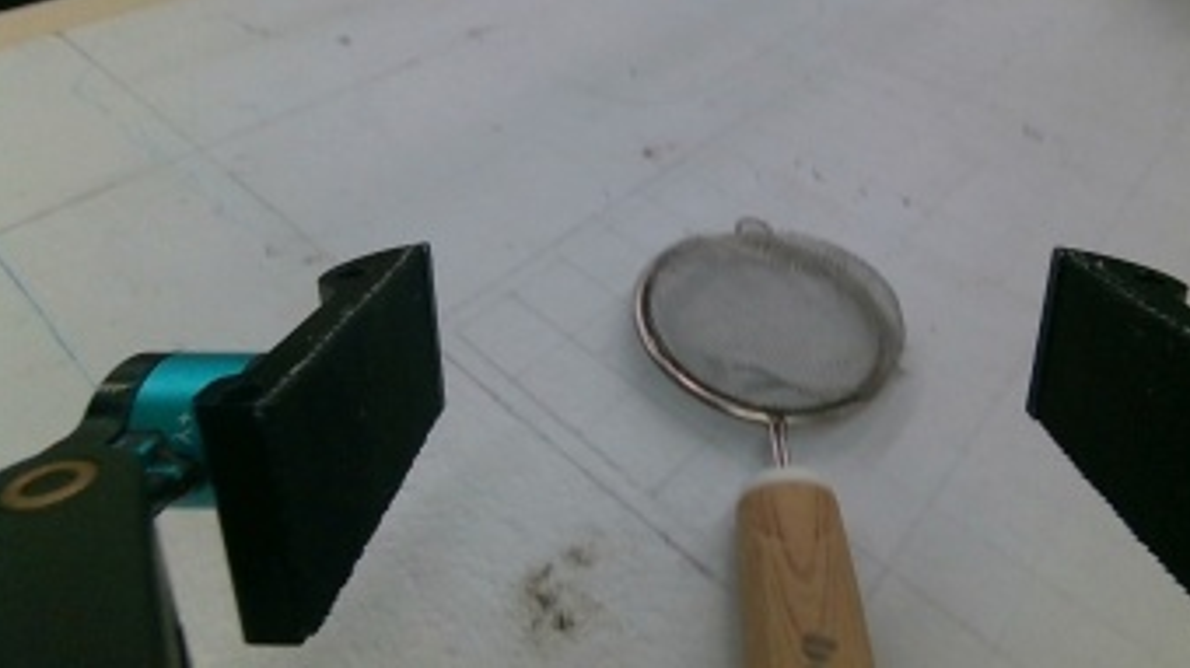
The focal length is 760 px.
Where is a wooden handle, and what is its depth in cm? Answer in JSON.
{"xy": [799, 578], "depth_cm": 13.9}
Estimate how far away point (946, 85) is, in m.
0.32
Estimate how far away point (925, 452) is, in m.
0.18
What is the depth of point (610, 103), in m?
0.30
